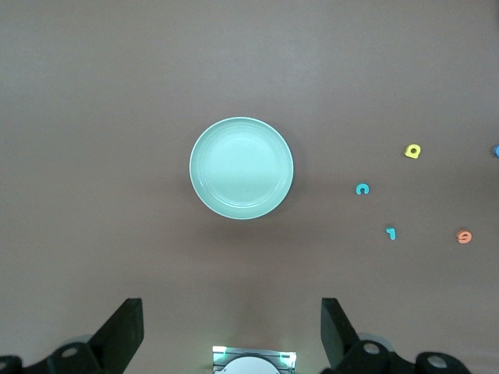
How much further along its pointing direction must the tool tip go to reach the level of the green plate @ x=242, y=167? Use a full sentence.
The forward distance from the fingertips along the gripper's axis to the green plate @ x=242, y=167 is 43.7 cm.
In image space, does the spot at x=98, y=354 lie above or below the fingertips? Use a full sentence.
The spot at x=98, y=354 appears below the fingertips in the shot.
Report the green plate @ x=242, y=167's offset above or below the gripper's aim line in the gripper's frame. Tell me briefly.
The gripper should go 7.0 cm up.
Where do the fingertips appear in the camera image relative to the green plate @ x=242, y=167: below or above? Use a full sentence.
The fingertips appear below the green plate @ x=242, y=167 in the camera image.
